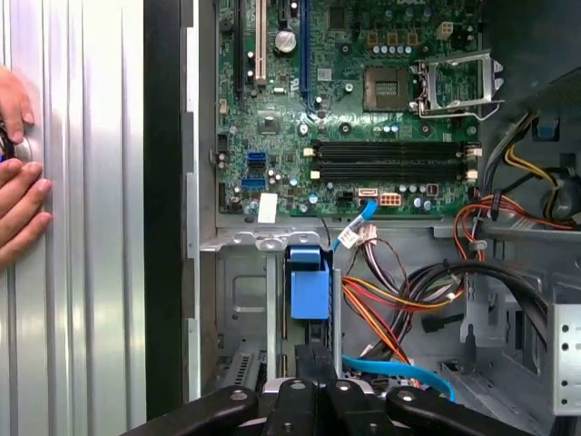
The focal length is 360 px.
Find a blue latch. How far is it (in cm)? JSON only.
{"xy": [310, 270], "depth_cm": 19.8}
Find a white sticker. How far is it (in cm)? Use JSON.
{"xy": [267, 206], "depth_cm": 27.9}
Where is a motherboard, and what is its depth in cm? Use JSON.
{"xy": [323, 131], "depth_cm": 33.5}
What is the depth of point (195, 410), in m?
0.098
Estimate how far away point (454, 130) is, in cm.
33.5
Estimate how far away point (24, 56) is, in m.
0.356
